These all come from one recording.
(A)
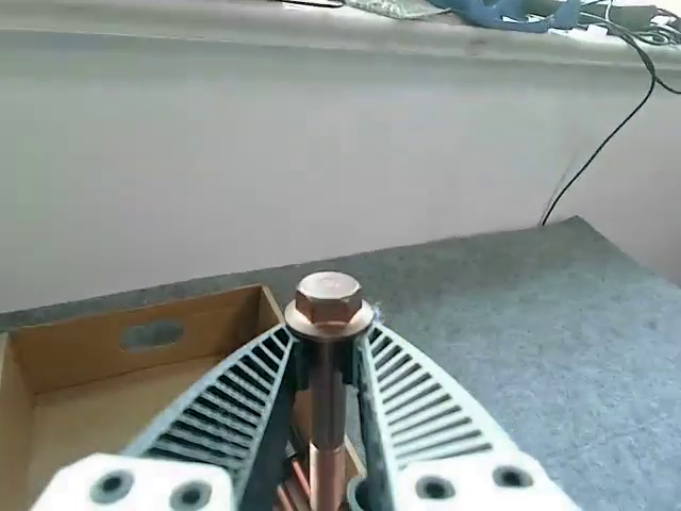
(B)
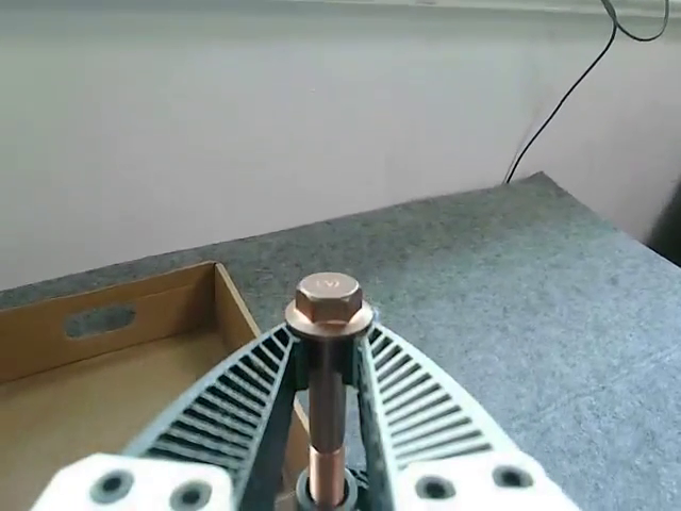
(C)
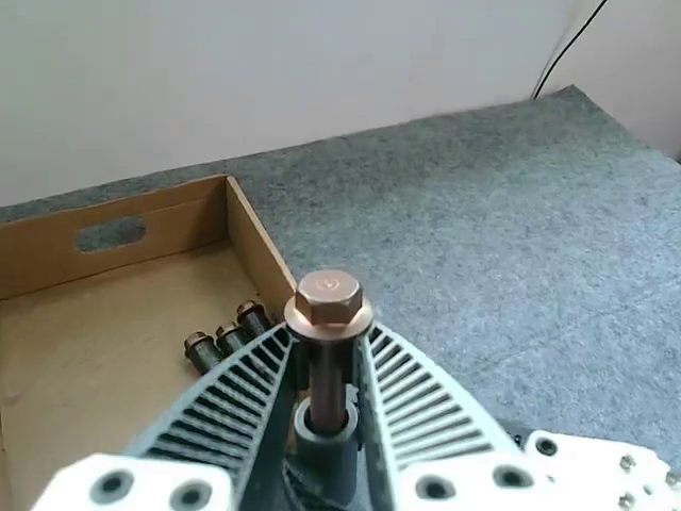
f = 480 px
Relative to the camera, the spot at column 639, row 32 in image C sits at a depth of 64.0 centimeters.
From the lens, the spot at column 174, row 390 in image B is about 34.8 centimeters away.
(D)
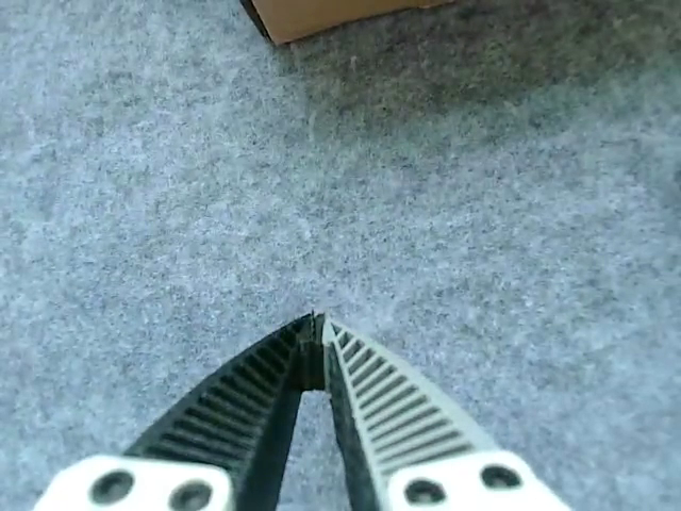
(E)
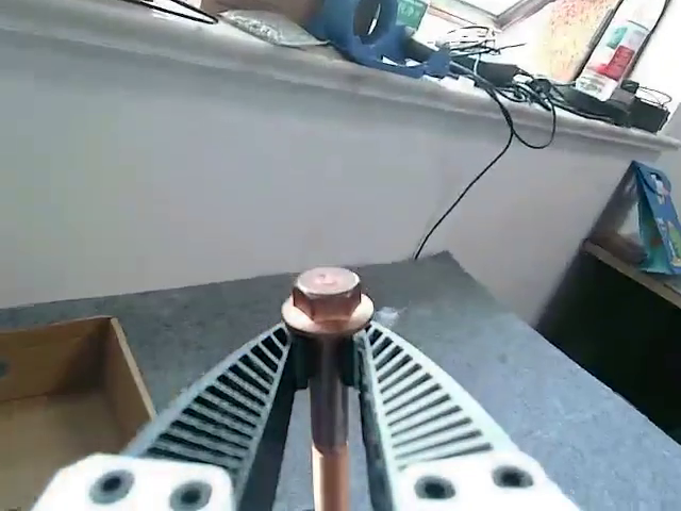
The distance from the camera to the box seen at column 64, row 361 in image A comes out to 34.5 centimeters.
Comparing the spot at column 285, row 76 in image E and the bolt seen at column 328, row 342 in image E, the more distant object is the spot at column 285, row 76 in image E.
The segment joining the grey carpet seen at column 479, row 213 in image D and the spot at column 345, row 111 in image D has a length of 5.2 centimeters.
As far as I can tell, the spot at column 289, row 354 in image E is 11.5 centimeters from the camera.
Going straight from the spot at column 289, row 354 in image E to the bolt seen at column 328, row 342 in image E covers 1.0 centimeters.
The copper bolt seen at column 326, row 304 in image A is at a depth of 11.2 centimeters.
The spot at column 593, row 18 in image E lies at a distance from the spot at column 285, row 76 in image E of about 101.5 centimeters.
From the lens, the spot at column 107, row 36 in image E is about 32.3 centimeters away.
